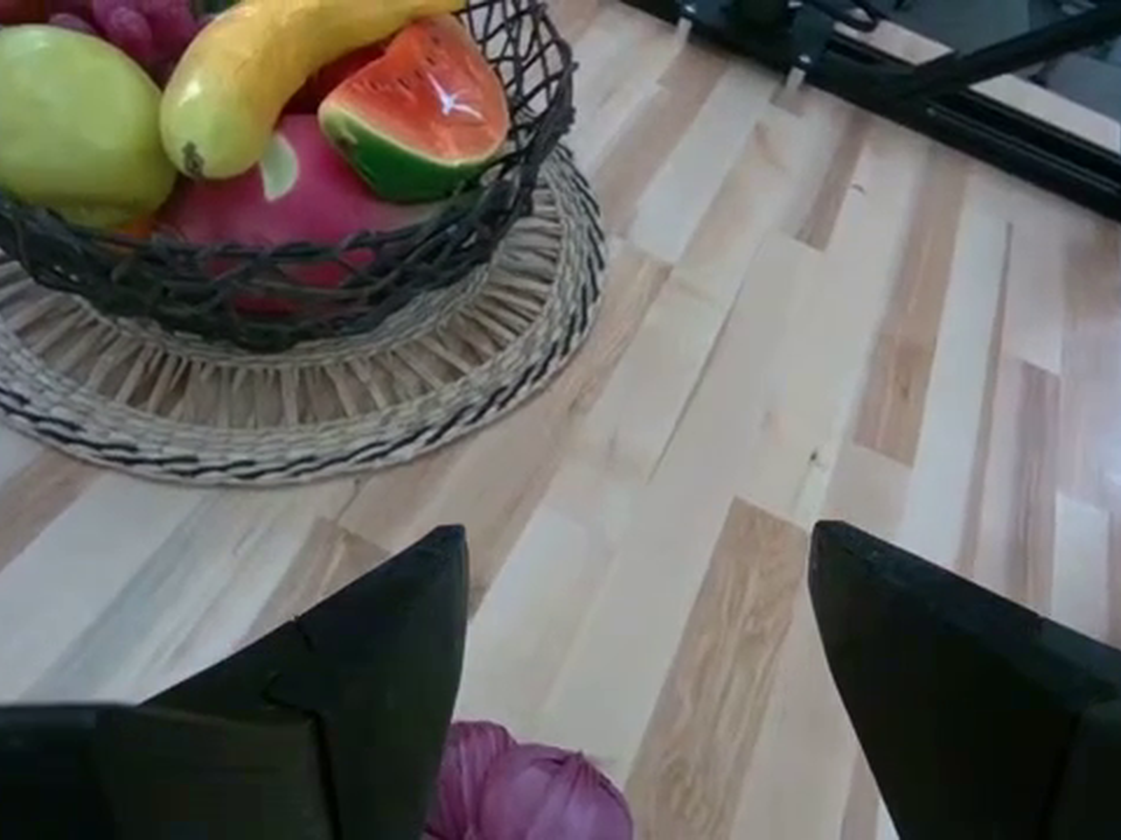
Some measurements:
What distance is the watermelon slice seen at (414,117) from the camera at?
I'd say 32.3 cm.
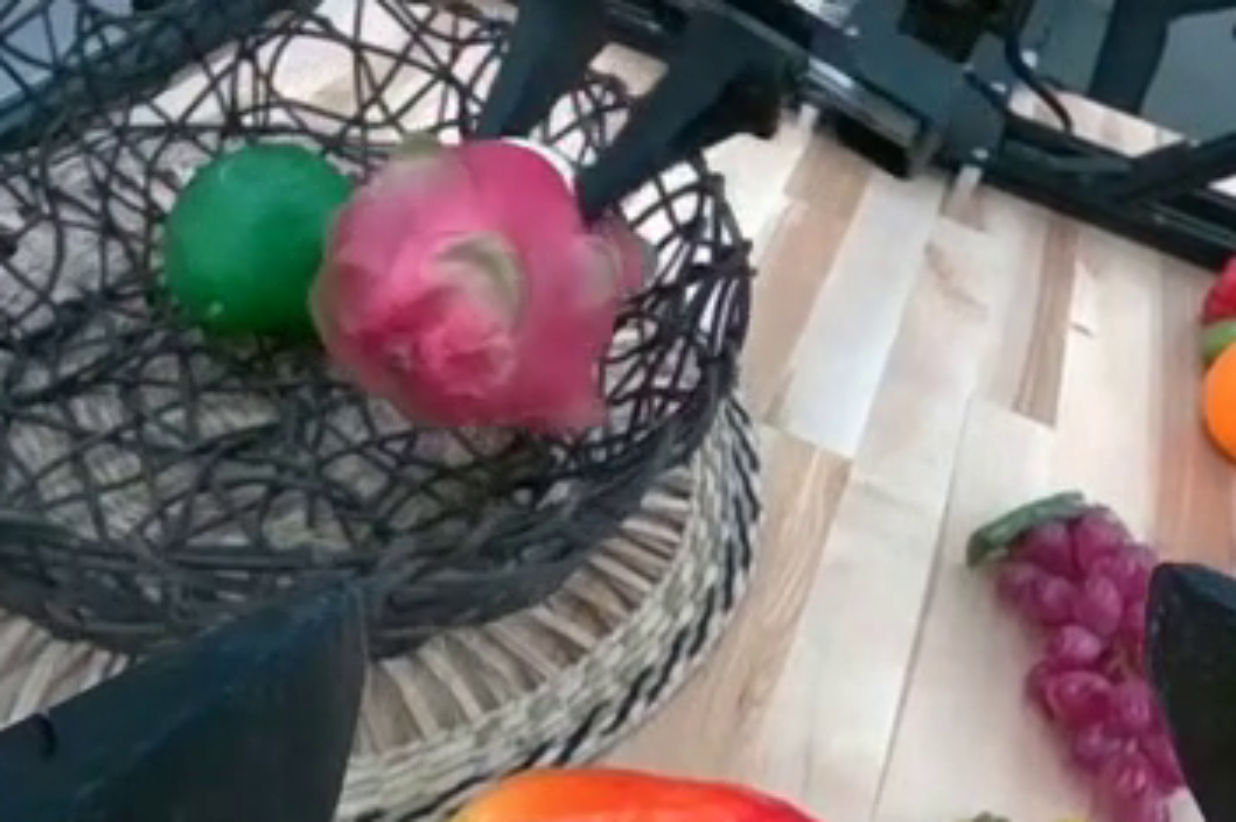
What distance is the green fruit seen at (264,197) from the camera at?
I'd say 41.9 cm.
